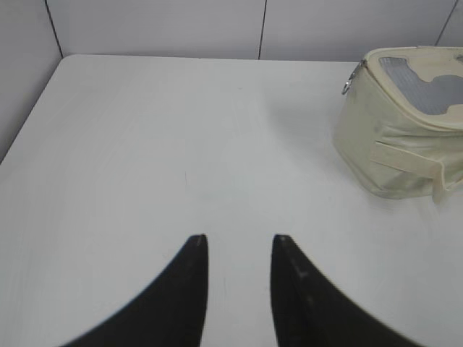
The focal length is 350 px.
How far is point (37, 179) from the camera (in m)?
0.461
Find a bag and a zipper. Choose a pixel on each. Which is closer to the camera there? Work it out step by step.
Bag: pixel (399, 131), depth: about 39.9 cm
Zipper: pixel (362, 63), depth: about 45.4 cm
Compare the depths: 39.9 < 45.4
Closer: bag
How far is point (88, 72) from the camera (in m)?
0.655
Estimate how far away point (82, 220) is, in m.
0.418
